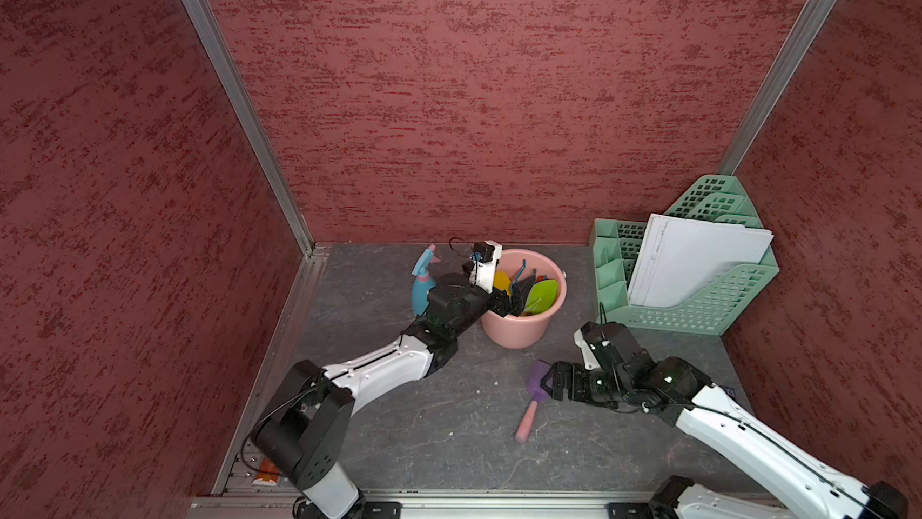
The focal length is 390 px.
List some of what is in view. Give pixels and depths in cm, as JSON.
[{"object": "white paper stack", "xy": [673, 253], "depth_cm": 92.8}, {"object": "green plastic file organizer", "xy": [717, 297], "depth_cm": 92.8}]
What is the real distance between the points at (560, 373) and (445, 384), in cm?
35.2
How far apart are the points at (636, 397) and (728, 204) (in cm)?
71.0
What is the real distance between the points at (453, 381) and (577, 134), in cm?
68.1
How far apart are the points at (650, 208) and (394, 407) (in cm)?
90.6
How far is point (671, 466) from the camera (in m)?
0.830
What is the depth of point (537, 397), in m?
0.912
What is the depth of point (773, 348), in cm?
89.9
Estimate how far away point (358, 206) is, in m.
1.159
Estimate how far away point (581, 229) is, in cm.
122.1
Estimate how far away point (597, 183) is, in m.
1.087
